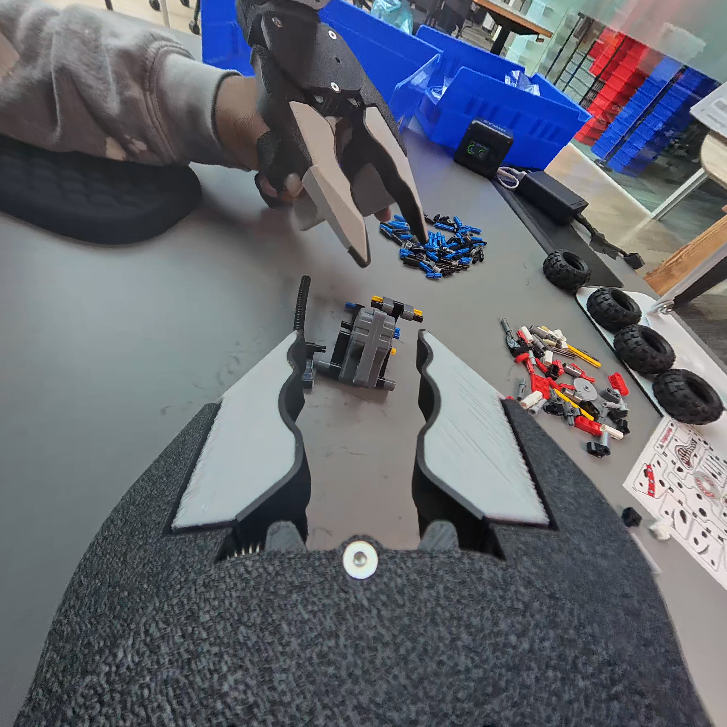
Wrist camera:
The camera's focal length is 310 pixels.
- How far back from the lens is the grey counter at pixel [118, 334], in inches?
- 8 inches.
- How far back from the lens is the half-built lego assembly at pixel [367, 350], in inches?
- 7 inches.
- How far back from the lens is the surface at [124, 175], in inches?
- 10 inches.
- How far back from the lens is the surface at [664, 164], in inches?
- 148 inches.
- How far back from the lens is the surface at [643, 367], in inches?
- 12 inches.
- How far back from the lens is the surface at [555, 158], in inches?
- 129 inches.
